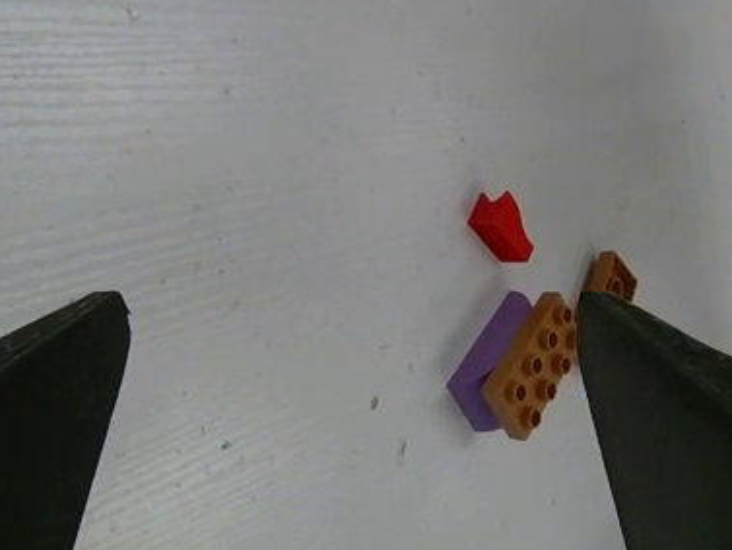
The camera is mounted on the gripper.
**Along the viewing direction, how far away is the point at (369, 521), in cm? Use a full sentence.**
Seen from the camera, the point at (369, 521) lies at a depth of 31.3cm.

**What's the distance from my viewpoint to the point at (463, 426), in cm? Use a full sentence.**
The camera is separated from the point at (463, 426) by 35.2cm.

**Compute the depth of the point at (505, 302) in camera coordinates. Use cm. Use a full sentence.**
The camera sees the point at (505, 302) at a depth of 36.9cm.

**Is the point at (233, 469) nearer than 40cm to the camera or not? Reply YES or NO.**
YES.

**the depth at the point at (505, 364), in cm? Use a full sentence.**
The camera depth at the point at (505, 364) is 33.4cm.

